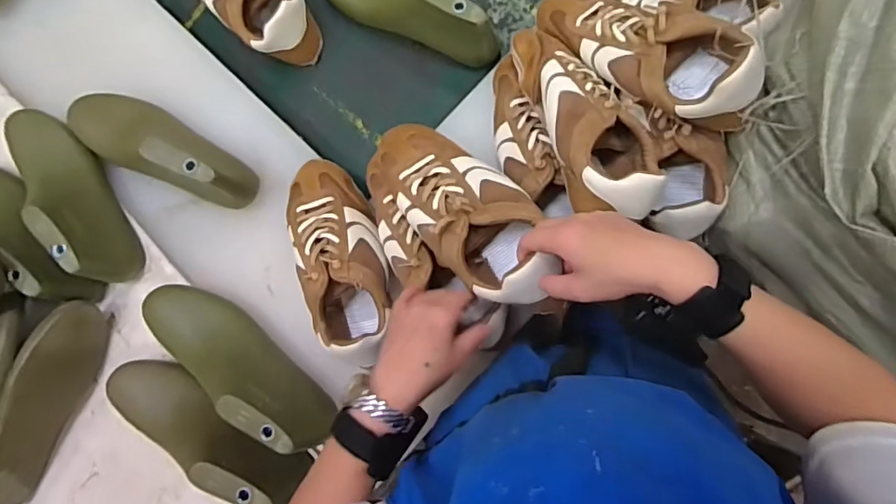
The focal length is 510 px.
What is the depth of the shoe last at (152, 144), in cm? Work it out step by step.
Edges: (67, 108), (260, 183)
True size ≈ 25.4 cm
Size in pixels = sqrt((260 - 67)^2 + (183 - 108)^2) = 207 px
Distance from the camera = focal length * true size / size in pixels = 510 * 25.4 / 207 = 62.6 cm
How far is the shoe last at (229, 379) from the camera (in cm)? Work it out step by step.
Edges: (157, 287), (315, 446)
True size ≈ 25.5 cm
Size in pixels = sqrt((315 - 157)^2 + (446 - 287)^2) = 224 px
Distance from the camera = focal length * true size / size in pixels = 510 * 25.5 / 224 = 58.1 cm
